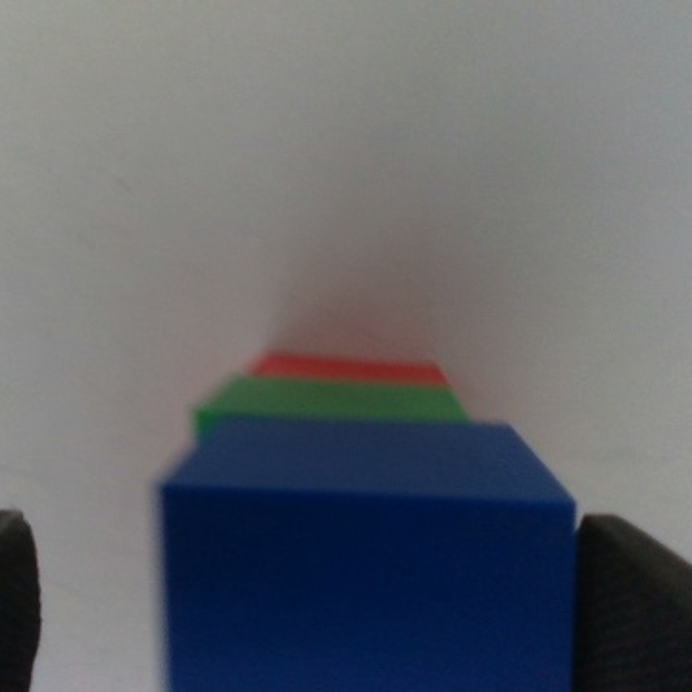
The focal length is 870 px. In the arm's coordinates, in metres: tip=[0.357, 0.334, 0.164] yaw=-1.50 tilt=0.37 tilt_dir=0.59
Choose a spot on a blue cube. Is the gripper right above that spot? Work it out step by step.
Blue cube: at (371, 537)
Where the gripper would land: (298, 575)
Gap right in the picture ≈ 0.010 m
Gap up in the picture ≈ 0.006 m
Picture right, in the arm's axes = (cos(yaw), sin(yaw)) = (cos(-1.50), sin(-1.50)) = (0.071, -0.997)
Picture up, in the arm's axes = (-sin(yaw), cos(yaw)) = (0.997, 0.071)
Move = gap right × picture right + gap up × picture up = 0.010 × (0.071, -0.997) + 0.006 × (0.997, 0.071) = (0.007, -0.010) m
Goal = tip + move = (0.357, 0.334) + (0.007, -0.010) = (0.364, 0.324) m
Distance to move = √(0.007² + (-0.010)²) = 0.012 m
Lined up (within 0.02 m)? 0.012 < 0.02, so yes
